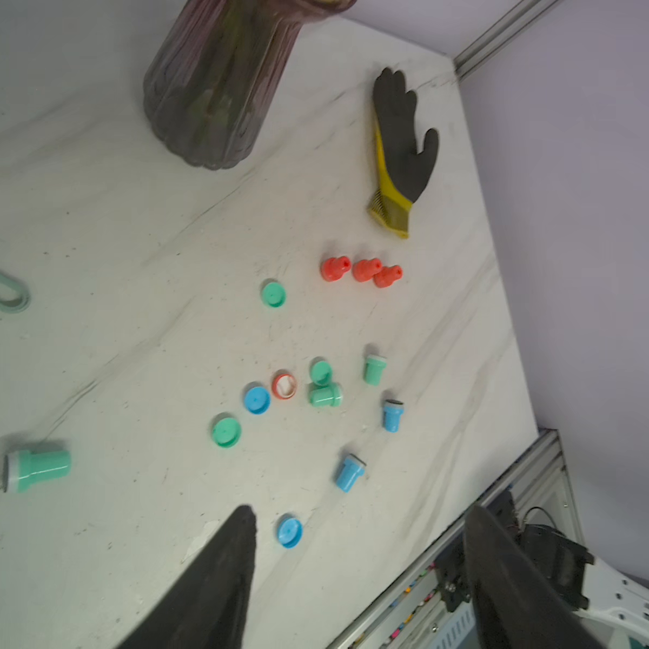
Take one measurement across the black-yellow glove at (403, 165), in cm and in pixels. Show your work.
Real size ≈ 21.8 cm
Endpoints: (400, 236), (407, 92)
Size in pixels = √((407 − 400)² + (236 − 92)²) = 144 px
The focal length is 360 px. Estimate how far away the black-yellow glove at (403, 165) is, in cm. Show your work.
Distance = focal length × real size ÷ size in pixels = 360 × 21.8 ÷ 144 = 54.5 cm
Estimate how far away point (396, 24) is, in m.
0.587
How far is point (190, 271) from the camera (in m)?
0.354
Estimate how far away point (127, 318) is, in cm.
31.6
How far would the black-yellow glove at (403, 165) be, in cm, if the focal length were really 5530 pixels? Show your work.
Distance = focal length × real size ÷ size in pixels = 5530 × 21.8 ÷ 144 = 837.2 cm
